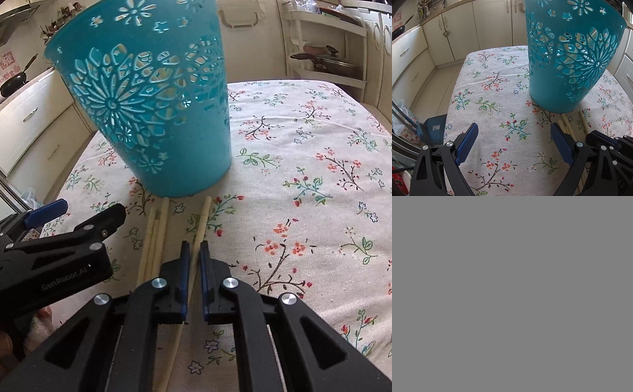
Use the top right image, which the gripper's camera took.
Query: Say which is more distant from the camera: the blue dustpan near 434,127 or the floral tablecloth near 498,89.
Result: the blue dustpan
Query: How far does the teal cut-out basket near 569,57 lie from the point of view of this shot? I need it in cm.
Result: 6.8 cm
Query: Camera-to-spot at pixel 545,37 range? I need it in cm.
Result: 7.0 cm
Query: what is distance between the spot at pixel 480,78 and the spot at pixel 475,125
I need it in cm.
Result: 11.9 cm
